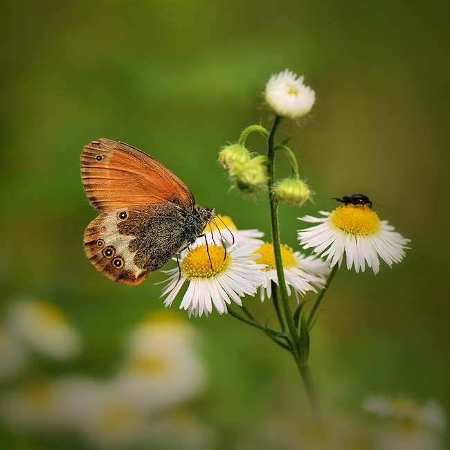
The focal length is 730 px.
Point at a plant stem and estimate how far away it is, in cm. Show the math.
Location: (282, 280)
Endpoints: (275, 118), (317, 419)
Size in pixels = sqrt((317 - 275)**2 + (419 - 118)**2) = 304 px
Physical size ~ 3.9 cm
Distance = focal length * physical size / size in pixels = 730 * 3.9 / 304 = 9.4 cm
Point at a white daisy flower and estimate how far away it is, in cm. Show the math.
Location: (354, 238)
Endpoints: (298, 231), (406, 248)
Size in pixels = sqrt((406 - 298)**2 + (248 - 231)**2) = 109 px
Physical size ~ 1.6 cm
Distance = focal length * physical size / size in pixels = 730 * 1.6 / 109 = 10.7 cm
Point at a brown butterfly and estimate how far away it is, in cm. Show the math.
Location: (136, 211)
Endpoints: (104, 139), (160, 266)
Size in pixels = sqrt((160 - 104)**2 + (266 - 139)**2) = 139 px
Physical size ~ 2.3 cm
Distance = focal length * physical size / size in pixels = 730 * 2.3 / 139 = 12.1 cm
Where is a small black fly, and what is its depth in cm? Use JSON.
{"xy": [354, 199], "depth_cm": 10.7}
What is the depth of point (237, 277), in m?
0.105
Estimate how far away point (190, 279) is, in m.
0.107
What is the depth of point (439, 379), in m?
0.107
